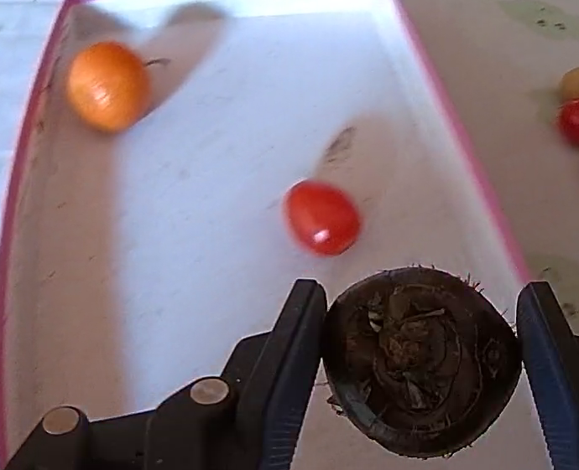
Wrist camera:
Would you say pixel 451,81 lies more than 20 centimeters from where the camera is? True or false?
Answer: True.
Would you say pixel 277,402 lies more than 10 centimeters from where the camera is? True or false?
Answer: False.
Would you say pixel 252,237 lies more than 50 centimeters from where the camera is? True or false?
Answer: False.
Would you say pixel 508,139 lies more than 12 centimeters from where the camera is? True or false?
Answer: True.
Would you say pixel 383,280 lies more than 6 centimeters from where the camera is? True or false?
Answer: True.
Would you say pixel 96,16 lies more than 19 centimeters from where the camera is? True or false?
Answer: True.
